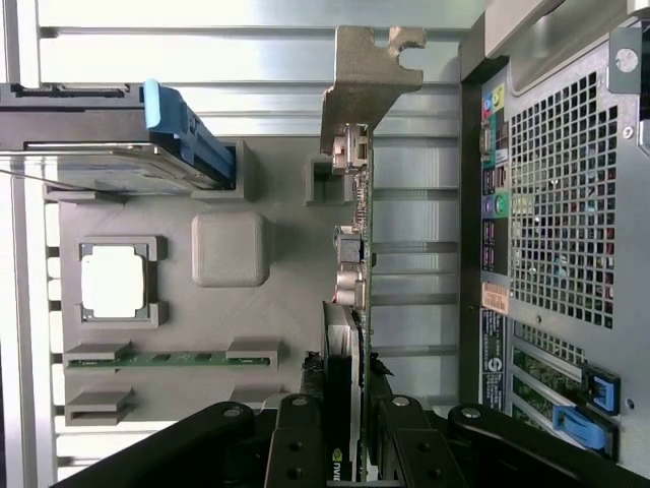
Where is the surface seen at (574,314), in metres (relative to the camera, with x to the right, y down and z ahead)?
(0.118, 0.031, 0.187)

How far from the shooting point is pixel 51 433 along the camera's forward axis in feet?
0.98

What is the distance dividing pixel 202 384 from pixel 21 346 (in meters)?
0.14

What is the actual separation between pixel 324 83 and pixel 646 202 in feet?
0.72

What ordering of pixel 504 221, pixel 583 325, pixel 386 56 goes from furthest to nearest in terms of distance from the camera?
pixel 504 221 → pixel 583 325 → pixel 386 56

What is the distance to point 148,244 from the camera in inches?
11.03

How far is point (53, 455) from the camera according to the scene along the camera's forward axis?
0.30 m

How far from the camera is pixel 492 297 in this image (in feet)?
0.89

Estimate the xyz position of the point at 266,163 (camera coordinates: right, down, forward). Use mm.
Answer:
(-42, -62, 292)

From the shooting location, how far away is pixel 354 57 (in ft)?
0.33

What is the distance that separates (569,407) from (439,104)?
0.713 feet

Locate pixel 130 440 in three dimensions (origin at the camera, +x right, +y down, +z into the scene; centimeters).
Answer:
(-14.8, 14.6, 30.2)

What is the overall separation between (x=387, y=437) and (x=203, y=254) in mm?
96

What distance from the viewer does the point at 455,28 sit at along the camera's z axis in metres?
0.30

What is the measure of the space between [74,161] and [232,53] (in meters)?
0.18

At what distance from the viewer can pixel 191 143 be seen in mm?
169

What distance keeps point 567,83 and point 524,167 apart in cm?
5.2

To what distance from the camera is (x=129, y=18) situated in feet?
0.95

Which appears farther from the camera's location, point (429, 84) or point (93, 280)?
point (429, 84)

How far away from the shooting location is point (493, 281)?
269 millimetres

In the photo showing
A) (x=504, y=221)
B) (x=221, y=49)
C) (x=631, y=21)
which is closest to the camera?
(x=631, y=21)

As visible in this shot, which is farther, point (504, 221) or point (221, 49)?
point (221, 49)

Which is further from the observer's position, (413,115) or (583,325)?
(413,115)
